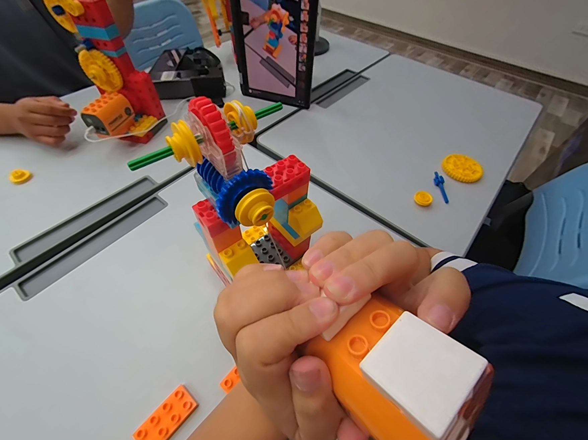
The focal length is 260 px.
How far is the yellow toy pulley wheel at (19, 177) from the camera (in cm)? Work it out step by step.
Edge pixels: (8, 176), (32, 176)
Real size: about 4.7 cm
Size in pixels = 32 - 8 = 24 px
Depth = focal length * real size / size in pixels = 260 * 4.7 / 24 = 50.9 cm
